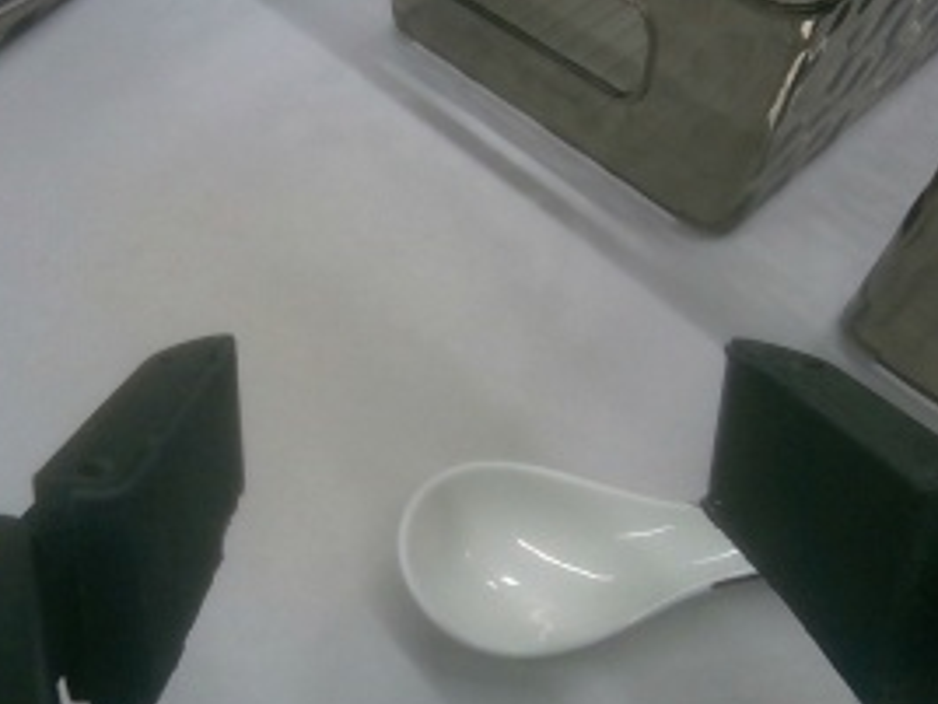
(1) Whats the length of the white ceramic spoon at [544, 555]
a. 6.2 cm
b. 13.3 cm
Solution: a
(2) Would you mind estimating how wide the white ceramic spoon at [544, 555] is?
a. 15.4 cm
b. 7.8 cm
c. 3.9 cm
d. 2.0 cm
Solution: c
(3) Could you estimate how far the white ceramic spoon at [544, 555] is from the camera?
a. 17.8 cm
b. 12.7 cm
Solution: a
